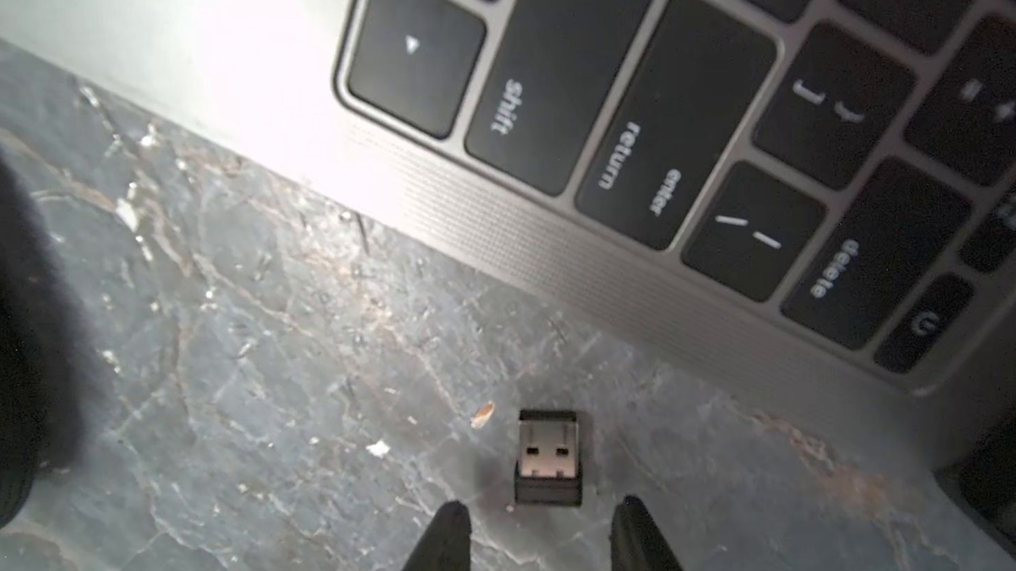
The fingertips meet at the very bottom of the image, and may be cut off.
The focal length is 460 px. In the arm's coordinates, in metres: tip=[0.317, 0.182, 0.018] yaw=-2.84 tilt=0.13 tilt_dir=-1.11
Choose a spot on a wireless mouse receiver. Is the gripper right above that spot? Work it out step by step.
Wireless mouse receiver: at (548, 458)
Spot straight below the gripper: (543, 502)
Gap right in the image: about 0.001 m
Gap up in the image: about 0.014 m
Image right, in the arm's axes = (cos(yaw), sin(yaw)) = (cos(-2.84), sin(-2.84)) = (-0.955, -0.297)
Image up, in the arm's axes = (-sin(yaw), cos(yaw)) = (0.297, -0.955)
Move = gap right * image right + gap up * image up = 0.001 * (-0.955, -0.297) + 0.014 * (0.297, -0.955) = (0.003, -0.014) m
Goal = tip + move = (0.317, 0.182) + (0.003, -0.014) = (0.320, 0.168) m
Distance to move = sqrt(0.003^2 + (-0.014)^2) = 0.014 m
Lined up (within 0.02 m)? 0.014 < 0.02, so yes
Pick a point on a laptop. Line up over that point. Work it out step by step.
Laptop: at (231, 16)
Spot straight below the gripper: (543, 502)
Gap right in the image: about -0.049 m
Gap up in the image: about 0.091 m
Image right, in the arm's axes = (cos(yaw), sin(yaw)) = (cos(-2.84), sin(-2.84)) = (-0.955, -0.297)
Image up, in the arm's axes = (-sin(yaw), cos(yaw)) = (0.297, -0.955)
Move = gap right * image right + gap up * image up = -0.049 * (-0.955, -0.297) + 0.091 * (0.297, -0.955) = (0.074, -0.072) m
Goal = tip + move = (0.317, 0.182) + (0.074, -0.072) = (0.391, 0.110) m
Distance to move = sqrt(0.074^2 + (-0.072)^2) = 0.103 m
Lined up before moving (within 0.02 m)? 0.103 >= 0.02, so no
